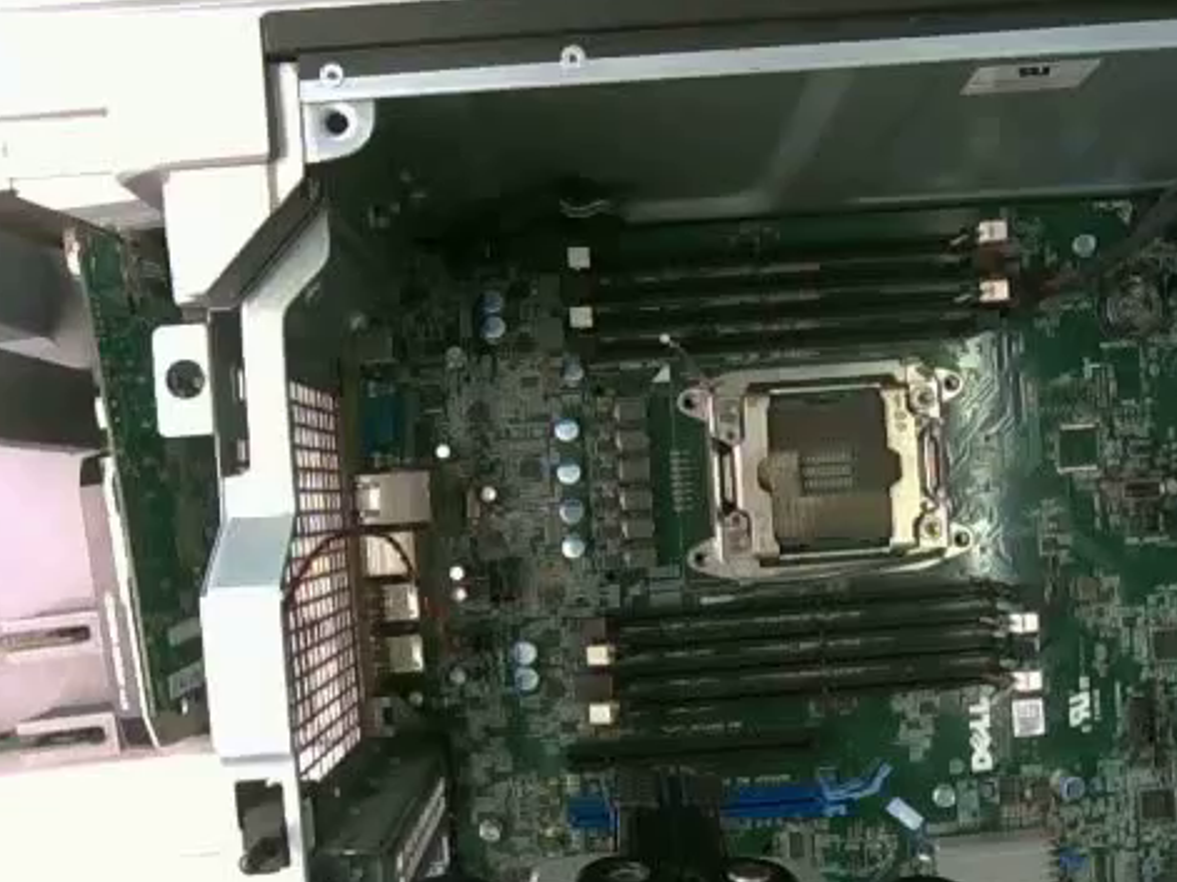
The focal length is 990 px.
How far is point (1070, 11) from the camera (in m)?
0.22
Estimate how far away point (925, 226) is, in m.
0.35
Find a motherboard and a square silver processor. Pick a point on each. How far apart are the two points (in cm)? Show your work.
Motherboard: at (823, 520), depth ≈ 35.0 cm
Square silver processor: at (828, 453), depth ≈ 35.0 cm
Offset across the image ≈ 2.4 cm
Depth offset = 35.0 - 35.0 = 0.0 cm
Distance = √(offset across the image² + depth offset²) = √(2.4² + 0.0²) = 2.4 cm
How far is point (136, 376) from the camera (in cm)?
29.9
